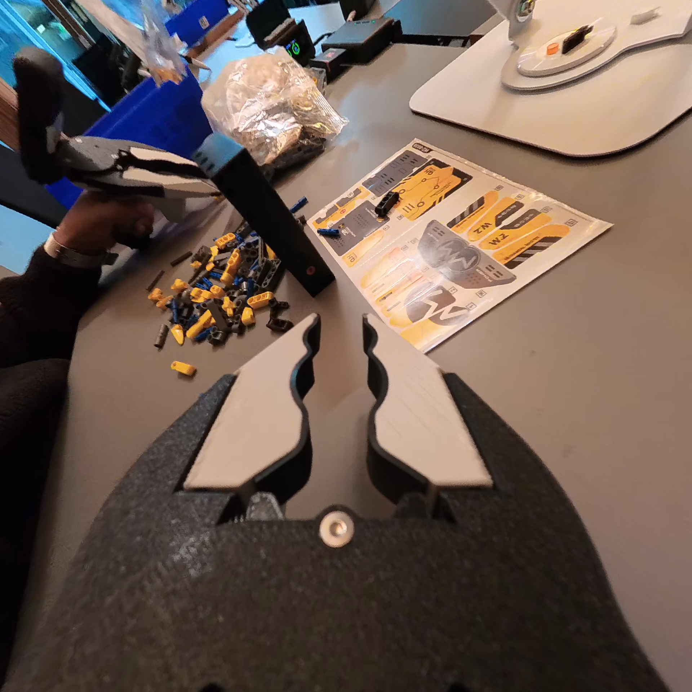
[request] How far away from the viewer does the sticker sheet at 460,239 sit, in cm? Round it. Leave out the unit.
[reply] 20
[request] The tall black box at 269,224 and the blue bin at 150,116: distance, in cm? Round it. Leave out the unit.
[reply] 44
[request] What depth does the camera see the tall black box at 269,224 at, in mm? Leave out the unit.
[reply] 177
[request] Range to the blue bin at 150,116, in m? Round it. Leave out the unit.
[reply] 0.43
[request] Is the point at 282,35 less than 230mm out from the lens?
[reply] Nope
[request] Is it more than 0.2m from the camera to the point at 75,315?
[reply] Yep
